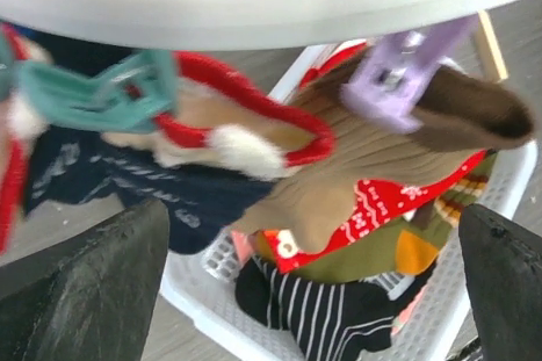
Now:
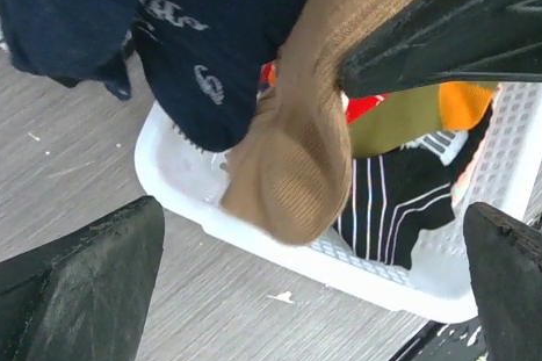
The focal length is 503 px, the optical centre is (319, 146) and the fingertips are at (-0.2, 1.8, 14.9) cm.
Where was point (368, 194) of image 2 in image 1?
[327, 313]
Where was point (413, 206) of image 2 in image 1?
[360, 330]
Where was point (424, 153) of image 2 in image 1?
[377, 288]
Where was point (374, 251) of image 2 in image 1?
out of view
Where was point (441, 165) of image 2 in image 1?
[388, 299]
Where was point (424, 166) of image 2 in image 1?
[375, 298]
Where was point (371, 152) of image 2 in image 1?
[336, 281]
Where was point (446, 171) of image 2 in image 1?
[391, 305]
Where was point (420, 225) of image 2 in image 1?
[362, 346]
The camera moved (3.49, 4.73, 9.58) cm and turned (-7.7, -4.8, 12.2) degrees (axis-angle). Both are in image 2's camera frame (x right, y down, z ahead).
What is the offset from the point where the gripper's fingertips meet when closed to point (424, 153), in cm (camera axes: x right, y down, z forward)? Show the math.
Same point in image 1: (377, 288)
Lens distortion: small
Without the rotation = (377, 288) rotated by (7.7, 4.8, -12.2) degrees = (439, 200)
Disparity in y = 200 - 153 = 47 px
Pixels from centre = 200 - 146 = 54 px
Depth = (focal length * move down - pixels from centre * move ahead) / disparity = (503 * 4.73 - 54 * 9.58) / 47 = (2379.19 - 517.32) / 47 = 1861.87 / 47 = 39.6 cm
Right of the camera = (x - centre x) * depth / focal length = (424 - 319) * 39.6 / 503 = 8.3 cm
Down from the camera = (y - centre y) * depth / focal length = (153 - 146) * 39.6 / 503 = 0.6 cm
From the fingertips = (right, down, depth) - fingertips = (8.3, 0.6, 39.6) - (-0.2, 1.8, 14.9) = (8.5, -1.2, 24.7) cm
Would closing now pinch that exact spot? no
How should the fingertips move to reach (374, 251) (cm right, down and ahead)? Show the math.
Same point in image 1: out of view, so can't triangulate
Estimated depth ≈ 37.5 cm
Right of the camera = (x - centre x) * depth / focal length = (374 - 319) * 37.5 / 503 = 4.1 cm
Down from the camera = (y - centre y) * depth / focal length = (251 - 146) * 37.5 / 503 = 7.8 cm
From the fingertips = (right, down, depth) - fingertips = (4.1, 7.8, 37.5) - (-0.2, 1.8, 14.9) = (4.3, 6.0, 22.6) cm
Would closing now pinch that exact spot? no
